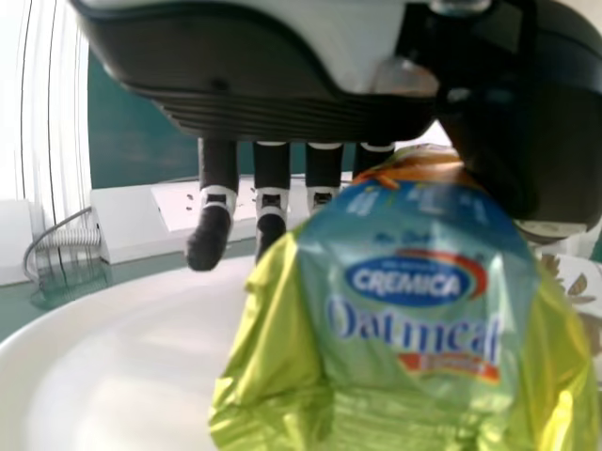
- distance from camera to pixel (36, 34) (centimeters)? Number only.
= 39.1
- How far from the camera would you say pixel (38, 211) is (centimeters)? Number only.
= 39.9
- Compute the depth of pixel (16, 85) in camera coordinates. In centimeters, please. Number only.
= 38.0
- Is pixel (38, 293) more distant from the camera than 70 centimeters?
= Nope
